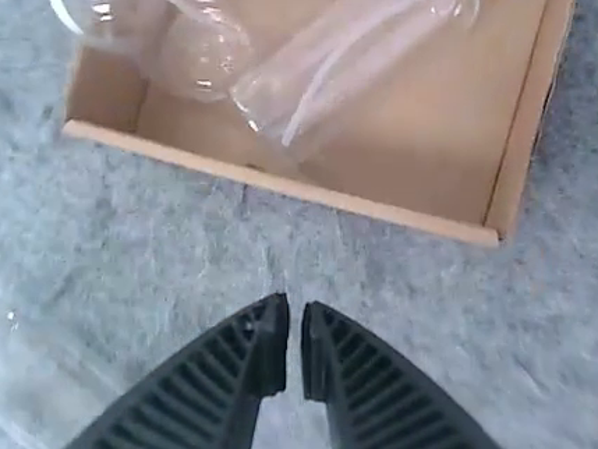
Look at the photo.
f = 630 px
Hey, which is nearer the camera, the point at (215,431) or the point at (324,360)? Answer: The point at (215,431) is nearer the lens.
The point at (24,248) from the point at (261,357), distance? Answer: Approximately 20.2 cm.
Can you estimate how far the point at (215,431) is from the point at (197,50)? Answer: That's roughly 19.9 cm.
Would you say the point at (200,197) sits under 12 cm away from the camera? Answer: Nope
